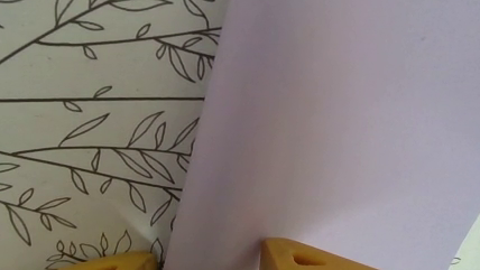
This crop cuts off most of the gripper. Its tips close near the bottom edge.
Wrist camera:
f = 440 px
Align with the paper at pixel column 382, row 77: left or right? Right
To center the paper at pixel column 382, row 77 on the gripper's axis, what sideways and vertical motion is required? Right by 3.5 centimetres / up by 3.8 centimetres
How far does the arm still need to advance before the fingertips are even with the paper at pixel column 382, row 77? 1.1 centimetres
